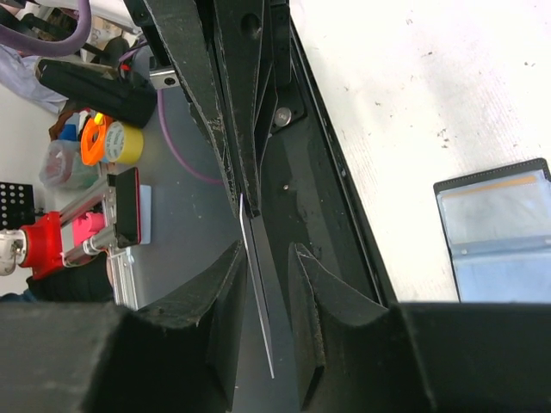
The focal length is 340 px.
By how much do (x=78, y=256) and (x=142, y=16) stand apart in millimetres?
827

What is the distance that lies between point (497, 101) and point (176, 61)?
355 mm

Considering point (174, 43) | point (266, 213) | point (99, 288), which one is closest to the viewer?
point (174, 43)

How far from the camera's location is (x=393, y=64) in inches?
16.57

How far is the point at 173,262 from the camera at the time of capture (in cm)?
64.6

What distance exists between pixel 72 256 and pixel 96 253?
0.08 meters

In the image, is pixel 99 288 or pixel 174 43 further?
pixel 99 288

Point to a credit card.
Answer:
[257, 297]

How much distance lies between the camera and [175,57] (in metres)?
0.13

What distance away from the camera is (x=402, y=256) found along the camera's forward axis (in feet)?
1.31

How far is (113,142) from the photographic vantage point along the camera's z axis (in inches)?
28.57

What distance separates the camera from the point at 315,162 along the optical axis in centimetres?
47.8

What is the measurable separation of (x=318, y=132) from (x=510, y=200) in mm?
246

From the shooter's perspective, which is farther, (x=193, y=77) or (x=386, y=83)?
(x=386, y=83)

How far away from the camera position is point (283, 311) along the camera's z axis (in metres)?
0.49

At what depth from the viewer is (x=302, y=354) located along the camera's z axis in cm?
8.6

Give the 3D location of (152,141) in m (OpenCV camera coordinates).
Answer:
(-0.255, -0.134, 0.712)

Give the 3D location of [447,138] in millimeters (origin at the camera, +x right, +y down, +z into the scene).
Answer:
(196, -76, 379)
